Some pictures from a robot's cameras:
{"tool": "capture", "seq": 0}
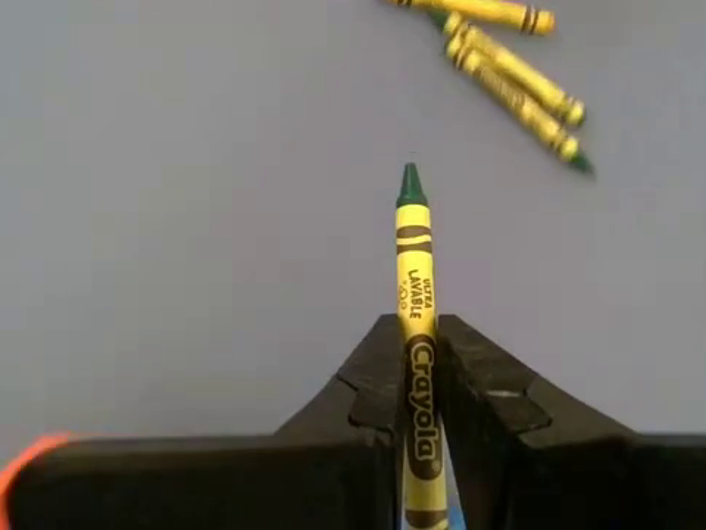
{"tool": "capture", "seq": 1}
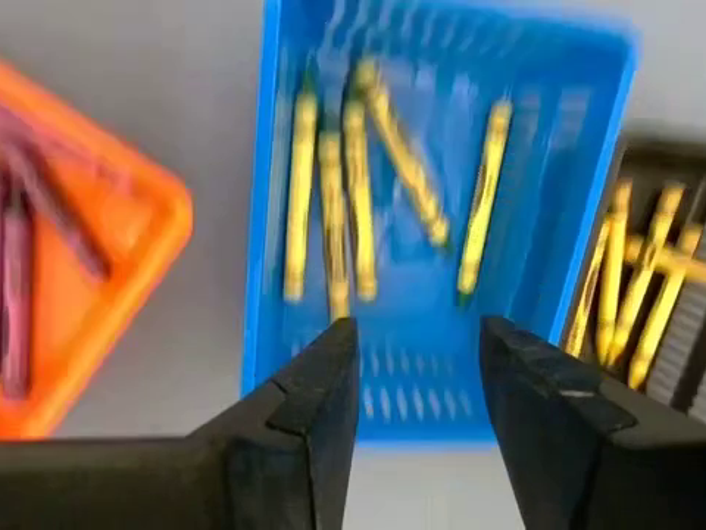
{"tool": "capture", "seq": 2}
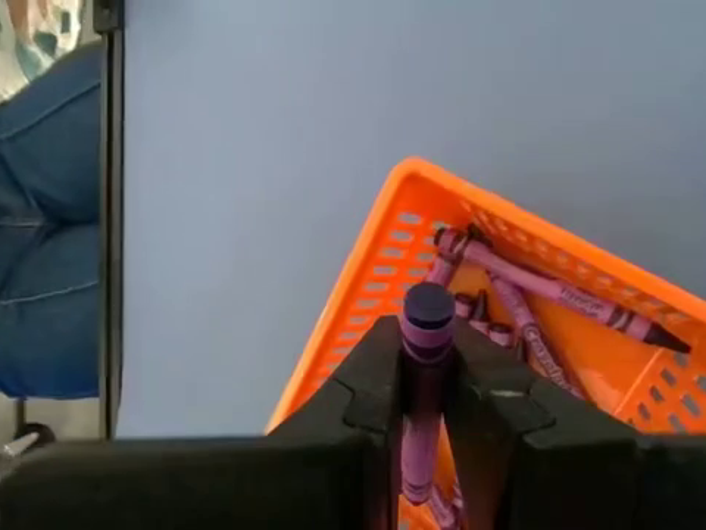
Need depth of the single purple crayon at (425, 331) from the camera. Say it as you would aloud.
eight centimetres
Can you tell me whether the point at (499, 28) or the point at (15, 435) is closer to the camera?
the point at (499, 28)
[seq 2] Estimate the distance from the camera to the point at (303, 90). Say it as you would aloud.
twenty-three centimetres
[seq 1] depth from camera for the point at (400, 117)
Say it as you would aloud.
nineteen centimetres
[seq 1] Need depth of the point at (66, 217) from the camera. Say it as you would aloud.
eighteen centimetres
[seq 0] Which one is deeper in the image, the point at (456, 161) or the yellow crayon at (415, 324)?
the point at (456, 161)
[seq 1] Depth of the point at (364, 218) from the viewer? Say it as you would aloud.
twenty centimetres
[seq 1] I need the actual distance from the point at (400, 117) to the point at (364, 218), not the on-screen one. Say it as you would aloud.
four centimetres
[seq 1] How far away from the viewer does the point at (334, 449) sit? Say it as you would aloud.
eight centimetres
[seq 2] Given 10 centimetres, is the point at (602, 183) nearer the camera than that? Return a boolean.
false
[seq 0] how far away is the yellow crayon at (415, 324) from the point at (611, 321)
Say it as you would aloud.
fifteen centimetres
